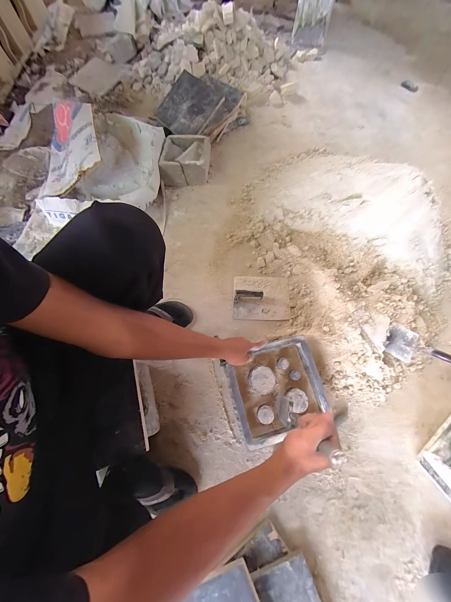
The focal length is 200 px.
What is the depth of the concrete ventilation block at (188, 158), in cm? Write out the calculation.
Opposite edges: (183, 135), (183, 187)
True size ≈ 23.5 cm
Size in pixels = 187 - 135 = 52 px
Distance from the camera = focal length · true size / size in pixels = 200 · 23.5 / 52 = 90.4 cm
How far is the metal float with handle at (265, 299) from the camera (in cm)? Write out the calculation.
Opposite edges: (233, 299), (289, 299)
True size ≈ 20.4 cm
Size in pixels = 289 - 233 = 56 px
Distance from the camera = focal length · true size / size in pixels = 200 · 20.4 / 56 = 72.9 cm
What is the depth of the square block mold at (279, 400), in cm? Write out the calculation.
Opposite edges: (225, 408), (319, 374)
True size ≈ 27.6 cm
Size in pixels = √((319 - 225)² + (408 - 374)²) = 100 px
Distance from the camera = focal length · true size / size in pixels = 200 · 27.6 / 100 = 55.2 cm
